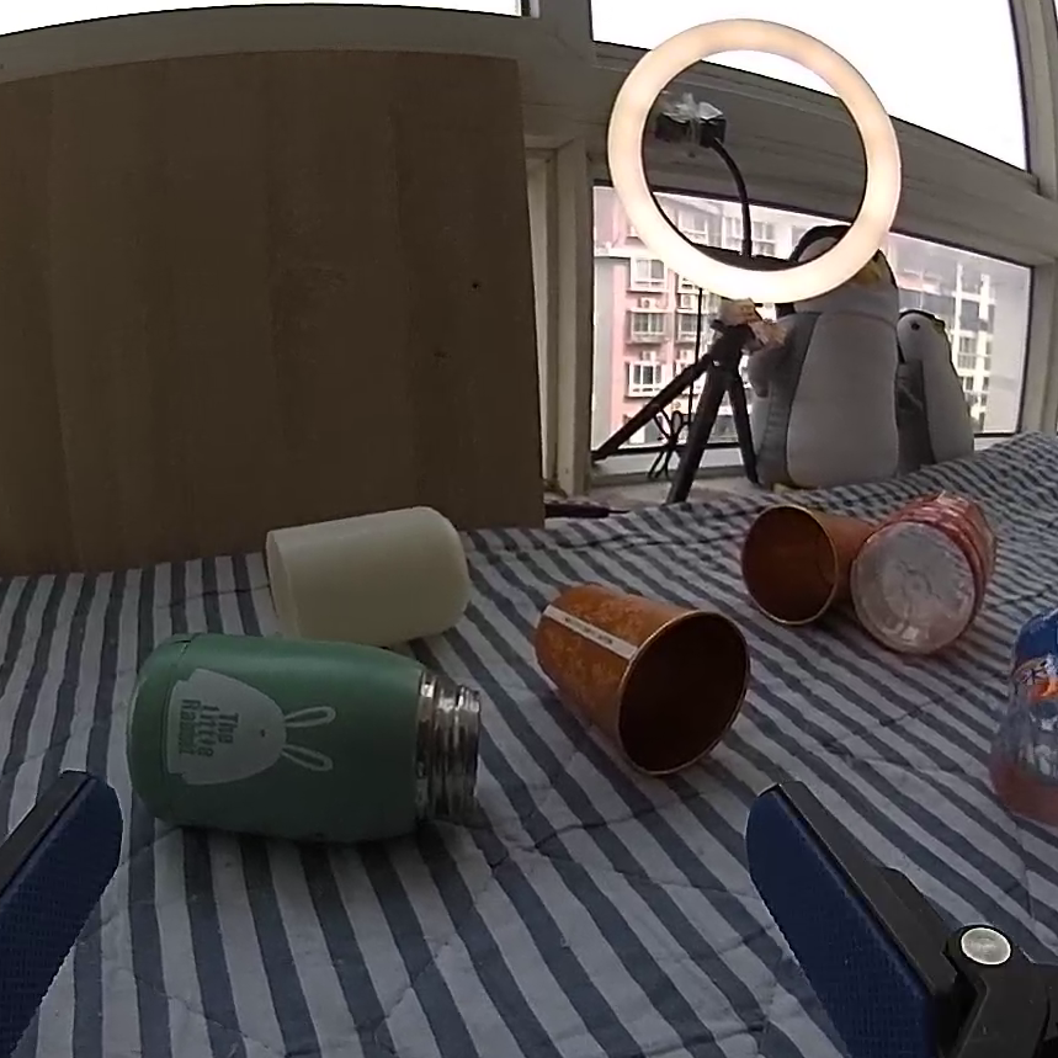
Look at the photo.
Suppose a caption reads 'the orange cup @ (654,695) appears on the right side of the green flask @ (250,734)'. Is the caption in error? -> no
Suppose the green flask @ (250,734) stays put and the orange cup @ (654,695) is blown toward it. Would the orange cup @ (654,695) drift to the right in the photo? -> no
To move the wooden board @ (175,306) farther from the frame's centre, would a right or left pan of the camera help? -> right
